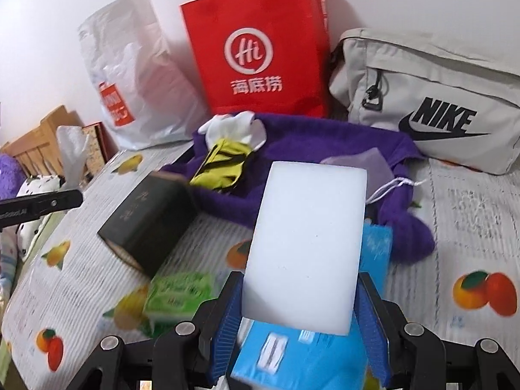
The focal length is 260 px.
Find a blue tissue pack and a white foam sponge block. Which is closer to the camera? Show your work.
Blue tissue pack: at (321, 369), depth ≈ 14.8 cm
White foam sponge block: at (302, 264), depth ≈ 11.4 cm
Depths: 11.4 < 14.8
Closer: white foam sponge block
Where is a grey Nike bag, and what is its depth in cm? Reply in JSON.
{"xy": [469, 110], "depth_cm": 29.8}
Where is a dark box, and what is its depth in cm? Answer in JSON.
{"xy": [145, 227], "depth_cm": 25.7}
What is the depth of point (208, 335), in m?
0.07
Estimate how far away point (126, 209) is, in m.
0.27
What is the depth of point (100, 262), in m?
0.30
